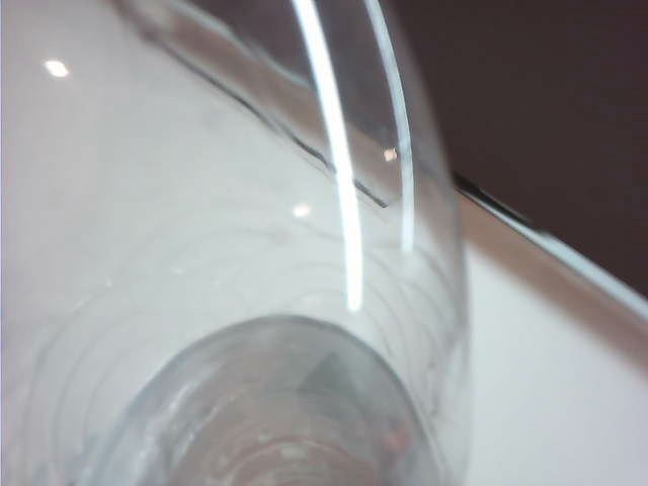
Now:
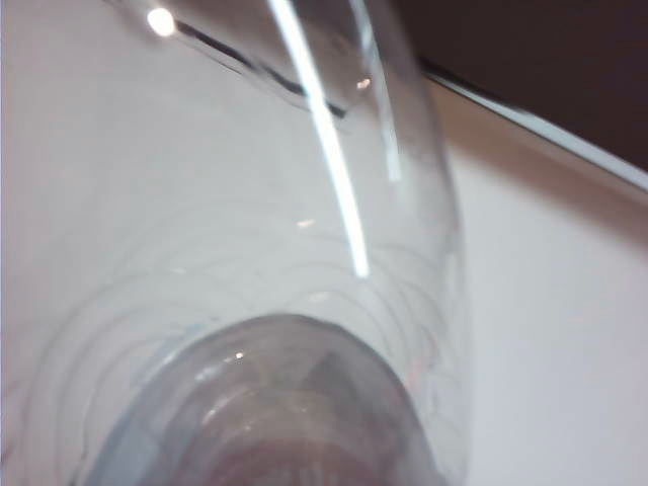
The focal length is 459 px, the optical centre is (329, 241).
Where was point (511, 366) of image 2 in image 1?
[522, 444]
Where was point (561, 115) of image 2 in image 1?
[579, 245]
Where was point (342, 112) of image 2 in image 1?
[385, 205]
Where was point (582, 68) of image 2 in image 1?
[601, 207]
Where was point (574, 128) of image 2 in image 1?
[590, 258]
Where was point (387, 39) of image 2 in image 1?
[432, 158]
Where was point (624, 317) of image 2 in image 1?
[630, 429]
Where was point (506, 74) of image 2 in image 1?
[533, 202]
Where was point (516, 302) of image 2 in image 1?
[530, 391]
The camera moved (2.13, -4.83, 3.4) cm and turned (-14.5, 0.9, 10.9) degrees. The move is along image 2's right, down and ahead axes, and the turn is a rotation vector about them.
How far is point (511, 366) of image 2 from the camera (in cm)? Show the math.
Match in image 1: (522, 444)
Lens distortion: small
Corrected for the turn = (522, 444) rotated by (14.5, -0.9, -10.9) degrees = (523, 281)
Disparity in y = 281 - 366 = -85 px
Pixels from centre = 281 - 241 = 40 px
Depth = (focal length * move down - pixels from centre * move ahead) / disparity = (459 * (-4.83) - 40 * 3.4) / (-85) = (-2216.97 - 136) / (-85) = -2352.97 / (-85) = 27.7 cm
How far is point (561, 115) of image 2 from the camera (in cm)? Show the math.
Match in image 1: (579, 245)
Lens distortion: small
Corrected for the turn = (579, 245) rotated by (14.5, -0.9, -10.9) degrees = (565, 78)
Disparity in y = 78 - 115 = -37 px
Pixels from centre = 78 - 241 = -163 px
Depth = (focal length * move down - pixels from centre * move ahead) / disparity = (459 * (-4.83) - (-163) * 3.4) / (-37) = (-2216.97 - (-554.2)) / (-37) = -1662.77 / (-37) = 44.9 cm
